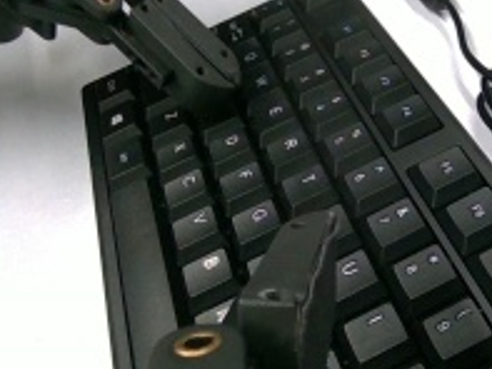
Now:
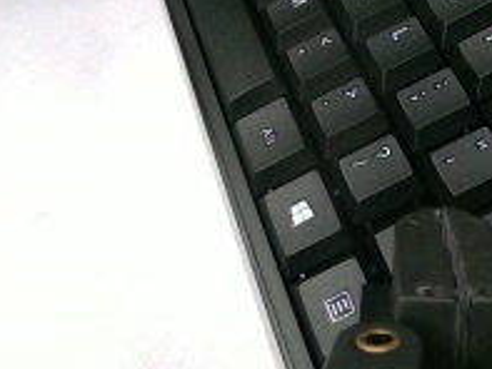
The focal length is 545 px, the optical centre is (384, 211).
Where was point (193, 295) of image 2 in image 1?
out of view
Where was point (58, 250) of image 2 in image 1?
out of view
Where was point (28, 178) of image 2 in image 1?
out of view
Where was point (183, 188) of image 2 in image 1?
out of view
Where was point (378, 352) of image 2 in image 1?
on the gripper
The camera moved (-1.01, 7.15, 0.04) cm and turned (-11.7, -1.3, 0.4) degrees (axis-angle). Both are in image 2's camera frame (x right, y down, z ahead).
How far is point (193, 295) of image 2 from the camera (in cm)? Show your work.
In image 1: out of view, so can't triangulate
Depth: about 14.2 cm
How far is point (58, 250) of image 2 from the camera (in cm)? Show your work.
In image 1: out of view, so can't triangulate
Depth: about 15.7 cm
